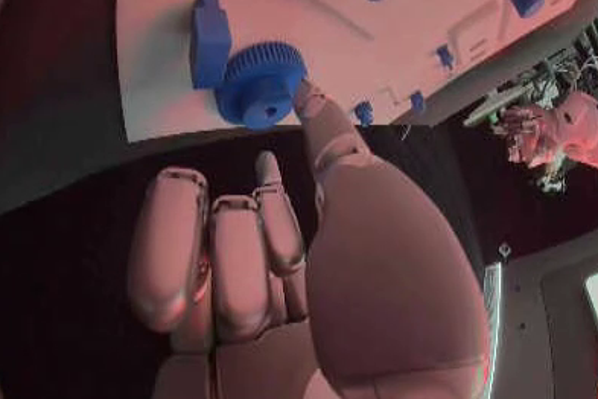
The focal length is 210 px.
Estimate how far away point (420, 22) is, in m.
0.12
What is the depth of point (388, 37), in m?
0.13
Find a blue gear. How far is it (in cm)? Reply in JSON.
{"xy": [260, 82], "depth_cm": 10.6}
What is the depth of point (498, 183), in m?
1.96
